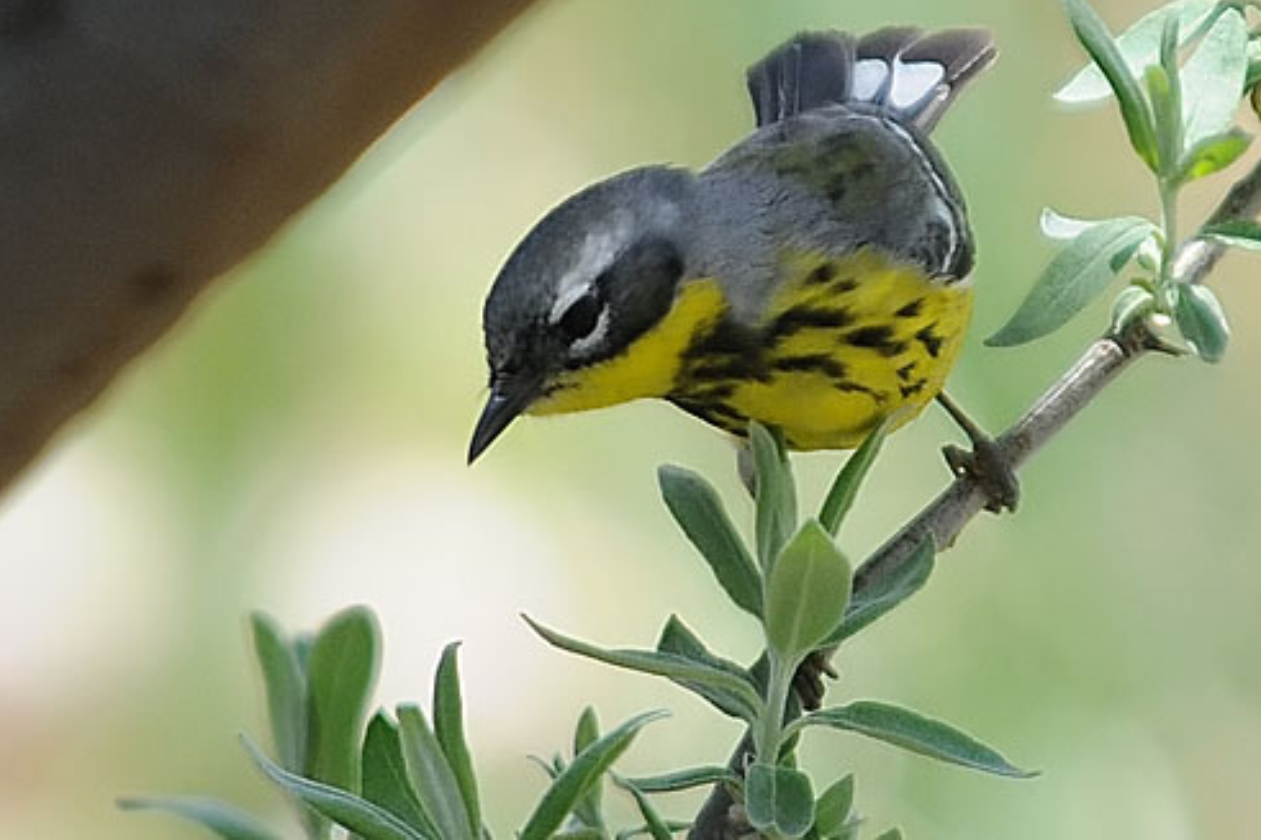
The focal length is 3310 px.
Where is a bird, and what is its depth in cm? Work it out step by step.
Location: (761, 258)
Endpoints: (473, 432), (992, 57)
Size in pixels = √((992 - 473)² + (432 - 57)²) = 640 px
Real size ≈ 8.4 cm
Depth = focal length × real size / size in pixels = 3310 × 8.4 / 640 = 43.4 cm
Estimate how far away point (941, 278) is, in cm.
44.7
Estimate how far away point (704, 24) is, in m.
0.587
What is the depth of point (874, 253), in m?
0.447
